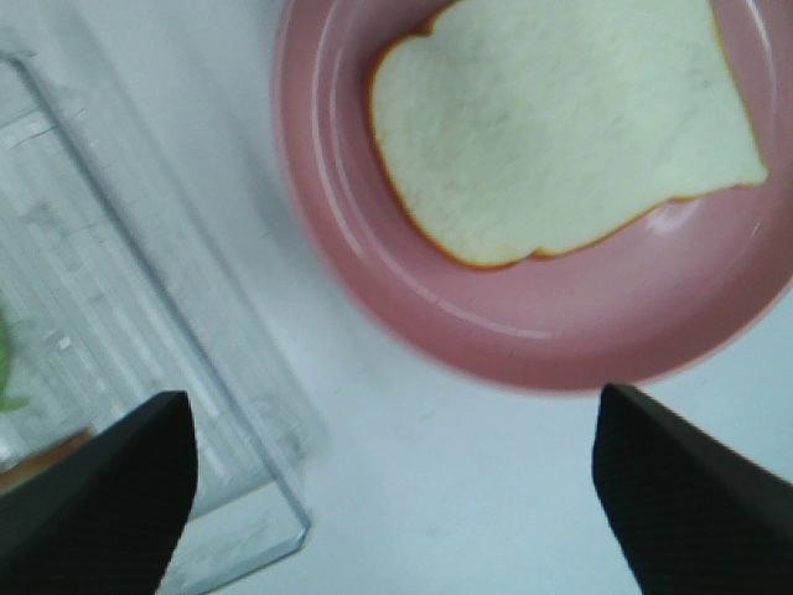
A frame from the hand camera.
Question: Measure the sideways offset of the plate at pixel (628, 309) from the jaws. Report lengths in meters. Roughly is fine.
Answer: right by 0.10

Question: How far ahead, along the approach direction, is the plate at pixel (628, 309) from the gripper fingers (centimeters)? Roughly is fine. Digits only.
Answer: 13

